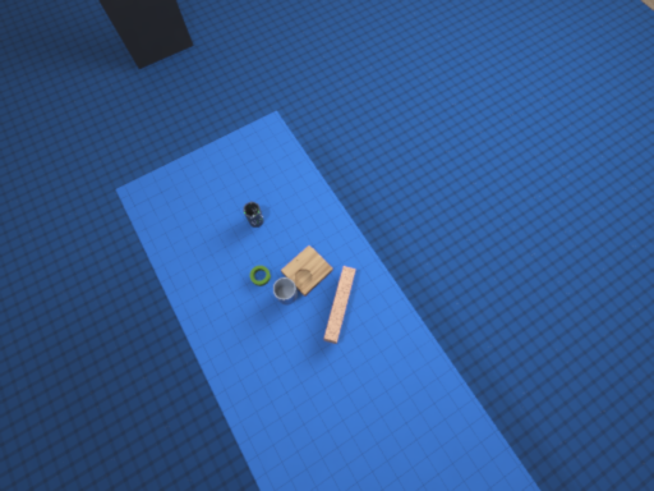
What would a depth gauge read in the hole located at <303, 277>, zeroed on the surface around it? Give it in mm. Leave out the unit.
11
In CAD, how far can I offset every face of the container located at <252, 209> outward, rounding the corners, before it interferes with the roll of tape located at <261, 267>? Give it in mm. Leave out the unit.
110
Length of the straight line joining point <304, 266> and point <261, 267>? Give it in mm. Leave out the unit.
109
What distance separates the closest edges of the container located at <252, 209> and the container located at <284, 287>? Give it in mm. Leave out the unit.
172
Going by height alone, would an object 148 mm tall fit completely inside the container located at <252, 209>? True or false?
false
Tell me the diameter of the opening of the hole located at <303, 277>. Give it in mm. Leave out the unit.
43
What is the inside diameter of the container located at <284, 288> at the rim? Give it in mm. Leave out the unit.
48
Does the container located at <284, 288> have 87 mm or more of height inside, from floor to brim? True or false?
false
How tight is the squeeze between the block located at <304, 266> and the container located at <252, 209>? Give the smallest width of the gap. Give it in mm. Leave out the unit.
133
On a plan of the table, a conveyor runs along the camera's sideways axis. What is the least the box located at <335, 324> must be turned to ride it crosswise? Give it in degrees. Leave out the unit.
15
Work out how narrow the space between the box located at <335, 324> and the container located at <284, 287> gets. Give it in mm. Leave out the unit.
92
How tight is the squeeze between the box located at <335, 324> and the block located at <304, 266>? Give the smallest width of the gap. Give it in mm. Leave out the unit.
25
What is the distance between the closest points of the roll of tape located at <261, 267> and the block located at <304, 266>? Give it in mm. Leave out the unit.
29
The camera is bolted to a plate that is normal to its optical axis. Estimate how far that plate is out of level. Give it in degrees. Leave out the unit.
20
